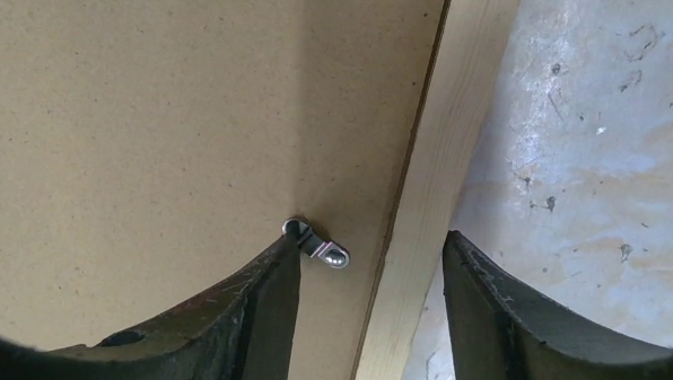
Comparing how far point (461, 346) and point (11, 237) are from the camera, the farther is point (11, 237).
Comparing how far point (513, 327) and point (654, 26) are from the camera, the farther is point (654, 26).
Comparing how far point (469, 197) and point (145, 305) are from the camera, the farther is point (145, 305).
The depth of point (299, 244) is 0.155 m.
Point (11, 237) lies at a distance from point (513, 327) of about 0.174 m.
